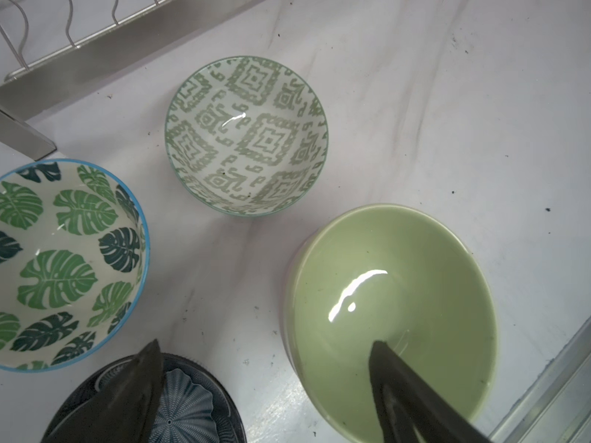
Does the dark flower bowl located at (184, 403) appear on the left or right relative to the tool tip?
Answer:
left
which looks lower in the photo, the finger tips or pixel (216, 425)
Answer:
pixel (216, 425)
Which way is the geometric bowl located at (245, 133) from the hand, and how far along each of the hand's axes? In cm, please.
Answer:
1.7 to the left, 4.8 up, 17.5 forward
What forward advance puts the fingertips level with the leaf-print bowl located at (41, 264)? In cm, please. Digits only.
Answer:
9.7
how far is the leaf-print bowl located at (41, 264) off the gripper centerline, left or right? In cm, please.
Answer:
17.3 to the left
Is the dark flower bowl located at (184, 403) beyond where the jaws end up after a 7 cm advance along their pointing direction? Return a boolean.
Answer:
false
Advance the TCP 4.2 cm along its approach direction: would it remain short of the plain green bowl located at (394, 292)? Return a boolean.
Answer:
true
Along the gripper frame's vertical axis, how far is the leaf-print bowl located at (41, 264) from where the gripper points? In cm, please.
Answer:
3.1 down
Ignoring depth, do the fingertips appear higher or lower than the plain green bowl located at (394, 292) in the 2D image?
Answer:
lower
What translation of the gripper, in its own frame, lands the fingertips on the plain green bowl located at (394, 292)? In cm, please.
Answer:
9.1 to the right, 3.4 down, 6.9 forward
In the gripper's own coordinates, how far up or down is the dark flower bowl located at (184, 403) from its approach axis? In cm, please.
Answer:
10.2 down
